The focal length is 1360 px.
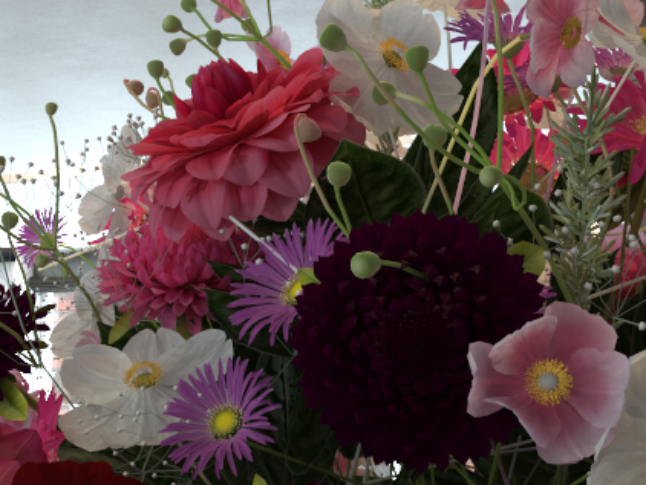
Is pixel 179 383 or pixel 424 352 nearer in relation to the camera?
pixel 424 352

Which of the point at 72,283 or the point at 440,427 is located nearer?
the point at 440,427

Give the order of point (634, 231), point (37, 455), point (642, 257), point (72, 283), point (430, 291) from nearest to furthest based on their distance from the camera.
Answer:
point (430, 291)
point (37, 455)
point (634, 231)
point (642, 257)
point (72, 283)

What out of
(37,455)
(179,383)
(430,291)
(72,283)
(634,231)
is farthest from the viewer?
(72,283)

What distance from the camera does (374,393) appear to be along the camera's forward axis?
0.39 metres

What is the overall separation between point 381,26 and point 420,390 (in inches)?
7.4

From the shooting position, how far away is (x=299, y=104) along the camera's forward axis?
0.51 metres

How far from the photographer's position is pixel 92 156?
27.6ft

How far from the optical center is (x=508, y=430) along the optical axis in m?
0.39

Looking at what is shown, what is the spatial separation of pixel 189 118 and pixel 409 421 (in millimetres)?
161

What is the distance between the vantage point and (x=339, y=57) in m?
0.50

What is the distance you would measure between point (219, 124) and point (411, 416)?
151 mm

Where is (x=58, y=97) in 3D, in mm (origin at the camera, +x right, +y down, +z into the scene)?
(-1362, -752, 6930)

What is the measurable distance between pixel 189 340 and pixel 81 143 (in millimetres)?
7658

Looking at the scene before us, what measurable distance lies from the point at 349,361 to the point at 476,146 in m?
0.08

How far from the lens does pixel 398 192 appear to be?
1.65 ft

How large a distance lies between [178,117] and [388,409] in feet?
0.62

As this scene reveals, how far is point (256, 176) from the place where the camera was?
0.47 m

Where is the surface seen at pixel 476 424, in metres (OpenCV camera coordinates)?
(0.04, 0.05, 0.39)

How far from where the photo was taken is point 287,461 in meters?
0.54

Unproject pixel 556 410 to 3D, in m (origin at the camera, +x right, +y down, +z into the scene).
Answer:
(0.06, 0.04, 0.36)

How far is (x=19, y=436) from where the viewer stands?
0.50 metres

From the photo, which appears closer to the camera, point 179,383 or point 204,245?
point 179,383
